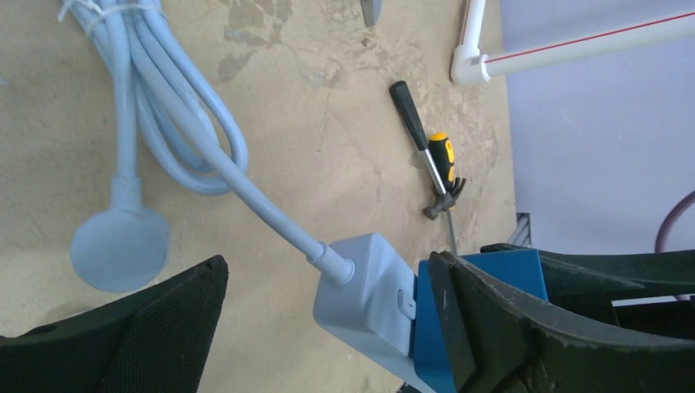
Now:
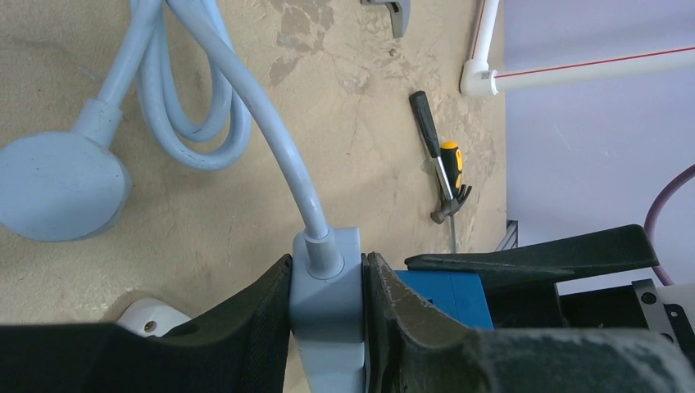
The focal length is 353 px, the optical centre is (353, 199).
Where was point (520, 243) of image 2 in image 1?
[533, 237]
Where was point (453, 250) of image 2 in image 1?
[453, 246]
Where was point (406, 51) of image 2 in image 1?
[383, 40]
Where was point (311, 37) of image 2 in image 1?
[266, 30]
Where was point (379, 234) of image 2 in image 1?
[362, 233]
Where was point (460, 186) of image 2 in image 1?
[454, 179]
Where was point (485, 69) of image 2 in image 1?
[476, 54]
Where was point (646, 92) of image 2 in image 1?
[659, 67]
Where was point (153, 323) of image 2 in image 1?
hidden
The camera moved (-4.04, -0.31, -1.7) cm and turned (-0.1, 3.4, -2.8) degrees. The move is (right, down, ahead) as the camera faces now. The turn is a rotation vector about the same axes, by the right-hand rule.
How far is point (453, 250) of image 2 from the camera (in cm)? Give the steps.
Match in image 1: (453, 246)
Lens distortion: small
With the camera's turn undone = (453, 246) rotated by (0.1, -3.4, 2.8) degrees = (428, 249)
Parallax in x = 428 − 453 = -25 px
Pixels from centre = 428 − 353 = 75 px
Depth = (focal length × move right − pixels from centre × move ahead) / parallax = (353 × (-4.04) − 75 × (-1.7)) / (-25) = (-1426.12 − (-127.5)) / (-25) = -1298.62 / (-25) = 51.9 cm
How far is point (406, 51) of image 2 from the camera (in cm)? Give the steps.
Match in image 1: (383, 40)
Lens distortion: small
With the camera's turn undone = (383, 40) rotated by (0.1, -3.4, 2.8) degrees = (370, 41)
Parallax in x = 370 − 406 = -36 px
Pixels from centre = 370 − 353 = 17 px
Depth = (focal length × move right − pixels from centre × move ahead) / parallax = (353 × (-4.04) − 17 × (-1.7)) / (-36) = (-1426.12 − (-28.9)) / (-36) = -1397.22 / (-36) = 38.8 cm
